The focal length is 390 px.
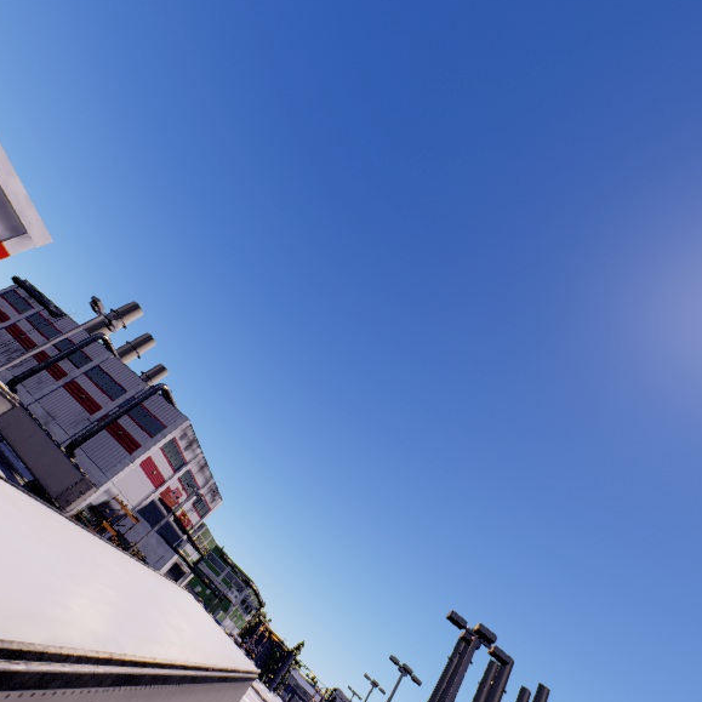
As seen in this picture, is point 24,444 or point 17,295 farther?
point 17,295

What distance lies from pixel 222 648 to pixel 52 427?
48.9 meters

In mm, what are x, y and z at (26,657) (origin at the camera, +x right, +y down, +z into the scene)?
(-1881, 1768, 2130)

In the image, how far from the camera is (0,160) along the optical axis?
20621mm

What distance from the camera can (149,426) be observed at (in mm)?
45140

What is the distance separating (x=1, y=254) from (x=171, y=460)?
104 feet

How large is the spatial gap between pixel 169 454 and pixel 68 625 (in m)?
49.5

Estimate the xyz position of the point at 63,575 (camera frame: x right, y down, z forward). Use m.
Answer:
(-2.68, 2.08, 3.46)

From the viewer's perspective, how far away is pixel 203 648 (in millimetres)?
5894

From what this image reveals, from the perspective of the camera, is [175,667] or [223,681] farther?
[223,681]

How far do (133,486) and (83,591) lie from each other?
4841cm

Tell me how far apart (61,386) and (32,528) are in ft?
182

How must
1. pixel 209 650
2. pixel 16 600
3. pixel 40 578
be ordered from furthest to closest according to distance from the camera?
1. pixel 209 650
2. pixel 40 578
3. pixel 16 600

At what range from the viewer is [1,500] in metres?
3.71

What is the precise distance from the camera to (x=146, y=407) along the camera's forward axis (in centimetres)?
4669

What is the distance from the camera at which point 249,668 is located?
8.01 metres

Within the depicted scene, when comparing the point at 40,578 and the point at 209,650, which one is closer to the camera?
the point at 40,578

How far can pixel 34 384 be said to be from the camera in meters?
47.6

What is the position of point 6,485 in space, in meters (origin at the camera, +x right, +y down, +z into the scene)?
(-3.91, 1.53, 4.23)

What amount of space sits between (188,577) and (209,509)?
1377cm

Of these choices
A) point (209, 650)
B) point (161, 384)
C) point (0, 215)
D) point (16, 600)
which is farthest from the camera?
point (161, 384)

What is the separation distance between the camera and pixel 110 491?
41243 mm

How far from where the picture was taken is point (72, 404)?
46152mm
